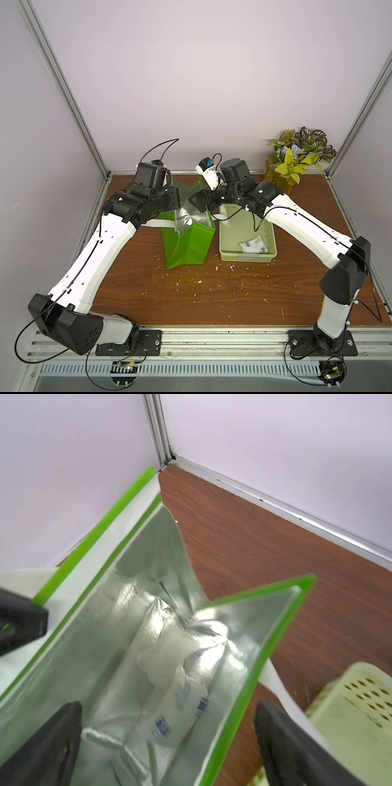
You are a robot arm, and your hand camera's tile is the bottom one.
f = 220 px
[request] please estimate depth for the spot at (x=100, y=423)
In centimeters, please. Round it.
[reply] The camera is 49 centimeters from the spot at (x=100, y=423).
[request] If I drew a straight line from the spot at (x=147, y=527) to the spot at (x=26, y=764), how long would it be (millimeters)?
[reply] Roughly 141 millimeters.
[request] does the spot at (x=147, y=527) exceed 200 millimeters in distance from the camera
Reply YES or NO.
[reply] NO.
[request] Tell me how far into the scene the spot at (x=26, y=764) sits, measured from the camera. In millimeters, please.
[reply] The camera is 56 millimeters from the spot at (x=26, y=764).
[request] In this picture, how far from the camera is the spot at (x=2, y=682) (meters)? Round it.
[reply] About 0.10 meters from the camera.
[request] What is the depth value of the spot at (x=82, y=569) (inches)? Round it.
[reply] Somewhere near 5 inches.
